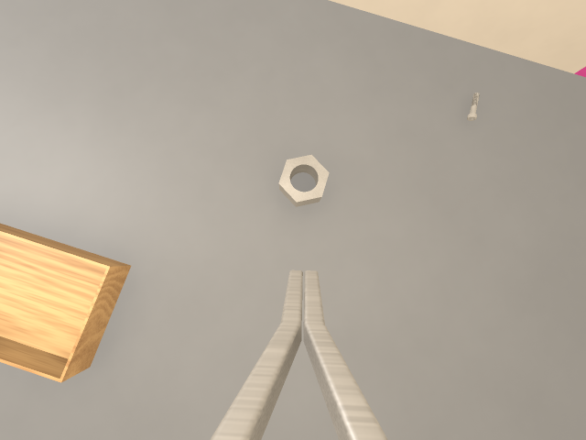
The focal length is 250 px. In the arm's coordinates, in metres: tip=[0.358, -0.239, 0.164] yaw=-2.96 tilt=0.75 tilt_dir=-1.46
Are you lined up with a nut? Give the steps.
Nut: pixel (307, 168)
Spot straight below the gripper: (296, 271)
Offset right in the picture: about 0.007 m
Offset up in the picture: about 0.091 m
Picture right, in the arm's axes = (cos(yaw), sin(yaw)) = (cos(-2.96), sin(-2.96)) = (-0.984, -0.181)
Picture up, in the arm's axes = (-sin(yaw), cos(yaw)) = (0.181, -0.984)
Move = offset right * picture right + offset up * picture up = 0.007 * (-0.984, -0.181) + 0.091 * (0.181, -0.984) = (0.010, -0.091) m
New position = tip + move = (0.358, -0.239) + (0.010, -0.091) = (0.368, -0.330) m
Length of the move = sqrt(0.010^2 + (-0.091)^2) = 0.092 m
Lined up (within 0.02 m)? 0.092 >= 0.02, so no
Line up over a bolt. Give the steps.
Bolt: pixel (473, 107)
Spot straight below the gripper: (296, 271)
Offset right in the picture: about 0.168 m
Offset up in the picture: about 0.160 m
Picture right, in the arm's axes = (cos(yaw), sin(yaw)) = (cos(-2.96), sin(-2.96)) = (-0.984, -0.181)
Picture up, in the arm's axes = (-sin(yaw), cos(yaw)) = (0.181, -0.984)
Move = offset right * picture right + offset up * picture up = 0.168 * (-0.984, -0.181) + 0.160 * (0.181, -0.984) = (-0.136, -0.188) m
New position = tip + move = (0.358, -0.239) + (-0.136, -0.188) = (0.222, -0.427) m
Length of the move = sqrt((-0.136)^2 + (-0.188)^2) = 0.232 m
Lined up to begin with (within 0.02 m)? 0.232 >= 0.02, so no
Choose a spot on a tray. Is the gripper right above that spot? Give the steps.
Tray: pixel (53, 303)
Spot straight below the gripper: (296, 271)
Offset right in the picture: about -0.205 m
Offset up in the picture: about -0.032 m
Picture right, in the arm's axes = (cos(yaw), sin(yaw)) = (cos(-2.96), sin(-2.96)) = (-0.984, -0.181)
Picture up, in the arm's axes = (-sin(yaw), cos(yaw)) = (0.181, -0.984)
Move = offset right * picture right + offset up * picture up = -0.205 * (-0.984, -0.181) + (-0.032) * (0.181, -0.984) = (0.196, 0.069) m
New position = tip + move = (0.358, -0.239) + (0.196, 0.069) = (0.554, -0.170) m
Length of the move = sqrt(0.196^2 + 0.069^2) = 0.208 m
Lined up (within 0.02 m)? 0.208 >= 0.02, so no
